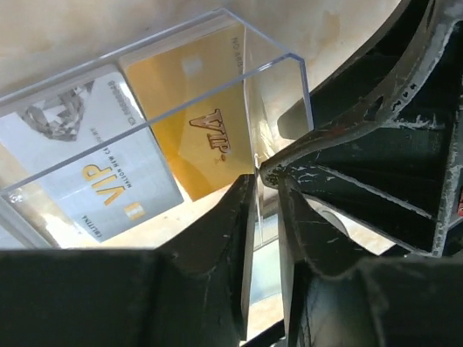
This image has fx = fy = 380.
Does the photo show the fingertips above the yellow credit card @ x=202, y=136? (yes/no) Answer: no
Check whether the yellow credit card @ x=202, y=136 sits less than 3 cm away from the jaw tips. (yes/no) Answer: no
